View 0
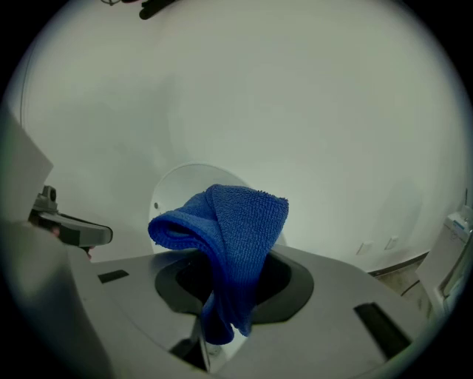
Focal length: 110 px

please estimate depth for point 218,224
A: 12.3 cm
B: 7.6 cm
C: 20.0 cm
B

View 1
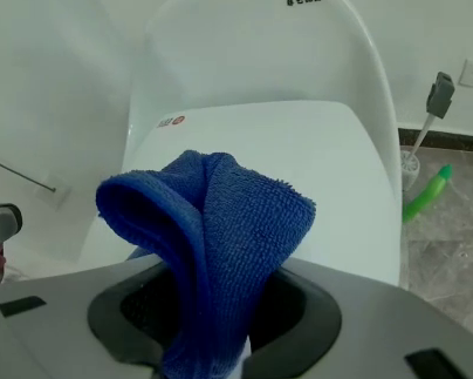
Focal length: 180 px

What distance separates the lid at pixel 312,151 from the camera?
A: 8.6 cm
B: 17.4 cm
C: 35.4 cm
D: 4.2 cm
B

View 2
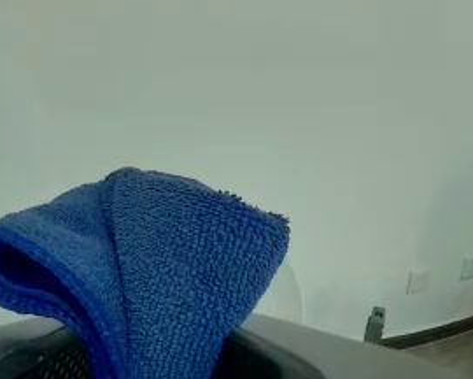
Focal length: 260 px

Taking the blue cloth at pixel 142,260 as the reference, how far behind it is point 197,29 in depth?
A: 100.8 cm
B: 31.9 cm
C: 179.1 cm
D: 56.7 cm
D

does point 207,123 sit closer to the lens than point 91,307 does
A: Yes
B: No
B

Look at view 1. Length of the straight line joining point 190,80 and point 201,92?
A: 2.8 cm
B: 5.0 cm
A

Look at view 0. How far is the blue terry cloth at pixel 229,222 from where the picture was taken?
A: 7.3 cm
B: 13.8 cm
A

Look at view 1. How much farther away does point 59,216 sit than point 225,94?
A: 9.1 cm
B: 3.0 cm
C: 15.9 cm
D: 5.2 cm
C

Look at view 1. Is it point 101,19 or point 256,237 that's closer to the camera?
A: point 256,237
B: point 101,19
A

